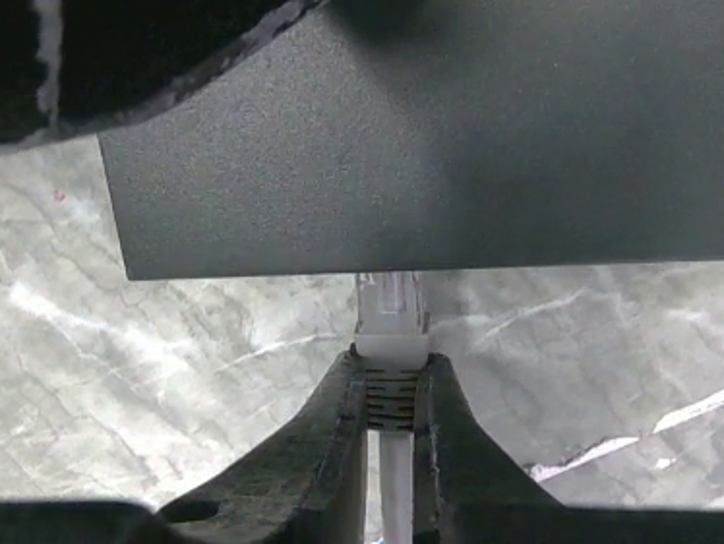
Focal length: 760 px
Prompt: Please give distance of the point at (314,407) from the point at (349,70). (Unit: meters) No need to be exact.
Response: Roughly 0.05 m

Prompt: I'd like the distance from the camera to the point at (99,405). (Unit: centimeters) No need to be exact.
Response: Roughly 17 cm

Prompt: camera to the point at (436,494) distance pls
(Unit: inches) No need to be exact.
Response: Roughly 3 in

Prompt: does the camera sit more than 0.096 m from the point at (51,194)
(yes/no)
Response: Yes

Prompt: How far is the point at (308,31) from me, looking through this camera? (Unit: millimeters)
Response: Roughly 111 mm

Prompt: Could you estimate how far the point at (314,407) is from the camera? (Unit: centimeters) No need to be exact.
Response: Roughly 11 cm

